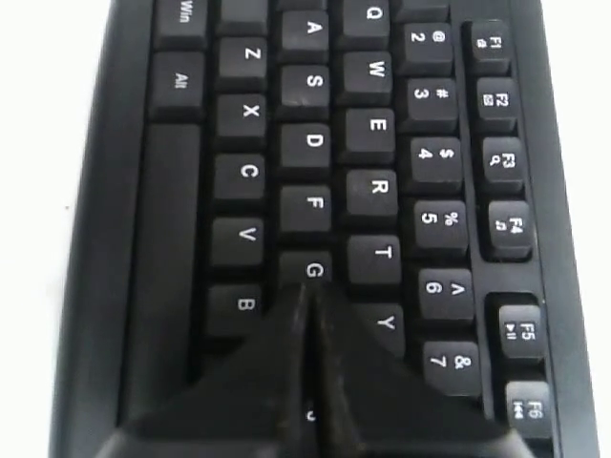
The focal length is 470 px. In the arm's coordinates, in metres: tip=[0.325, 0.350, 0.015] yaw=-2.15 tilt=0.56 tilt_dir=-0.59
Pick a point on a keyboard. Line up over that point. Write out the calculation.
Keyboard: at (361, 145)
Where the gripper would land: (310, 340)
Gap right in the picture ~ 0.014 m
Gap up in the picture ~ 0.055 m
Picture right, in the arm's axes = (cos(yaw), sin(yaw)) = (cos(-2.15), sin(-2.15)) = (-0.547, -0.837)
Picture up, in the arm's axes = (-sin(yaw), cos(yaw)) = (0.837, -0.547)
Move = gap right * picture right + gap up * picture up = 0.014 * (-0.547, -0.837) + 0.055 * (0.837, -0.547) = (0.038, -0.042) m
Goal = tip + move = (0.325, 0.350) + (0.038, -0.042) = (0.363, 0.308) m
Length of the move = sqrt(0.038**2 + (-0.042)**2) = 0.057 m
Lined up before moving (within 0.02 m)? 0.057 >= 0.02, so no
